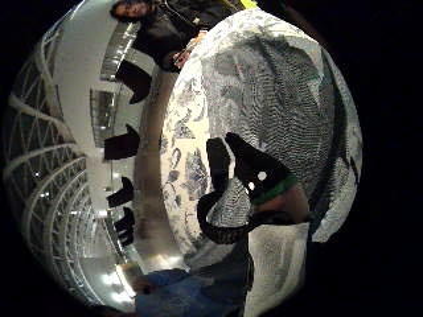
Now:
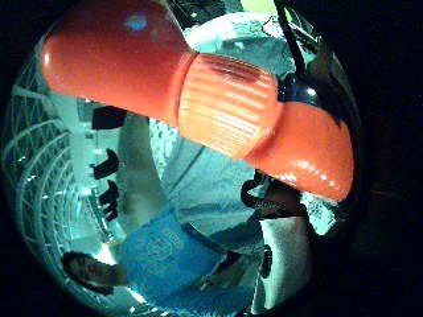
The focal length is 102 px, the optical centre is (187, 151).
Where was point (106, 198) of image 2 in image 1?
[122, 225]
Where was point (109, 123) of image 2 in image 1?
[122, 152]
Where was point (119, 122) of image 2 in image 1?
[133, 149]
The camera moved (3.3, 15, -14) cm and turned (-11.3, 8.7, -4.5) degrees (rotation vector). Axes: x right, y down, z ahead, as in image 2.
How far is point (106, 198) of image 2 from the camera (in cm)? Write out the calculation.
Same point in image 1: (122, 225)
Lens distortion: too large to triangulate
Depth by eye ~ 277.8 cm
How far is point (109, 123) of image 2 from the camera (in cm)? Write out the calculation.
Same point in image 1: (122, 152)
Lens distortion: too large to triangulate
Depth by eye ~ 187.6 cm
